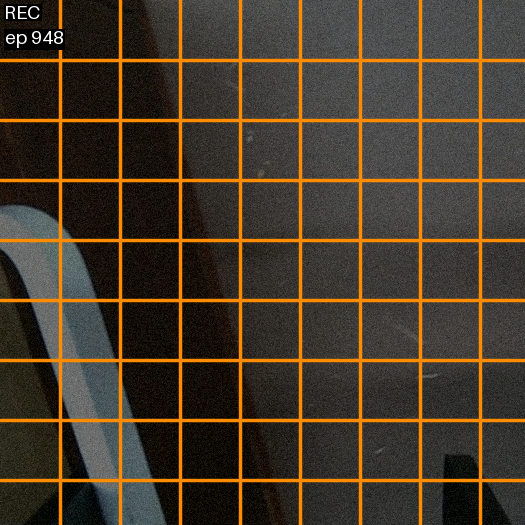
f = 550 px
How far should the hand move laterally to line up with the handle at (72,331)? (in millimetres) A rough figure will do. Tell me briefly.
Roughly 47mm to the left.
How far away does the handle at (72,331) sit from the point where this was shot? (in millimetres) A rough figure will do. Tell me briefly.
Maybe 127mm.
